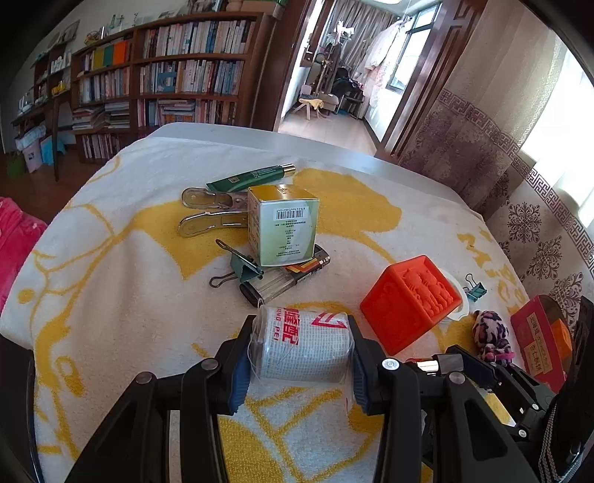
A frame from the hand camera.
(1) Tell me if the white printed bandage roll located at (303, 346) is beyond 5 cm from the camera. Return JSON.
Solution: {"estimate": true}
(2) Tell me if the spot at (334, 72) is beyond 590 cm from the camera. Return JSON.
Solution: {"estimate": false}
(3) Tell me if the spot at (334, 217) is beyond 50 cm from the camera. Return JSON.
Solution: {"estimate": false}
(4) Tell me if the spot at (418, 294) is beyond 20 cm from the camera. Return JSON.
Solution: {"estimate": false}
